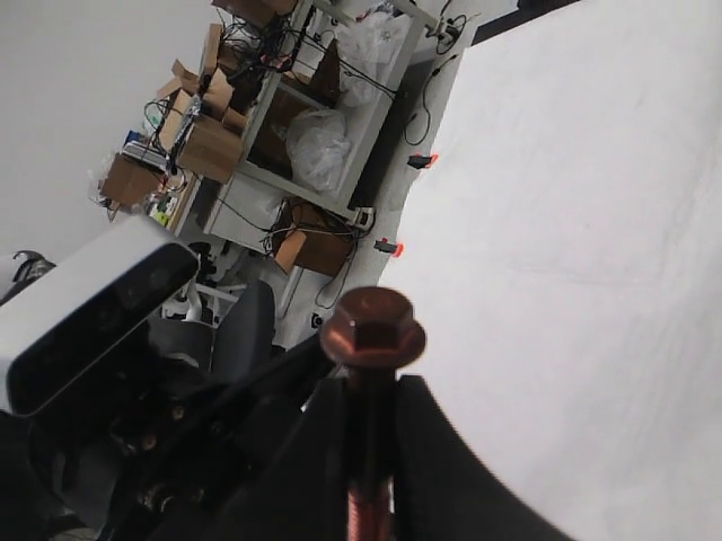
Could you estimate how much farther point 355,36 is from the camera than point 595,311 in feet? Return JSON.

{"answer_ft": 7.5}

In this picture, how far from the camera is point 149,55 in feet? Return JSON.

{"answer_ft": 11.7}

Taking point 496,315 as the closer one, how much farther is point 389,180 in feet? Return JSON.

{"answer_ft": 6.7}

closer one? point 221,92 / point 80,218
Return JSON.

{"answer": "point 221,92"}

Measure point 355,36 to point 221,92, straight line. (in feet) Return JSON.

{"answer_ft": 2.5}

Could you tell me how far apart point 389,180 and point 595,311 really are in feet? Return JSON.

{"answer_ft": 7.1}

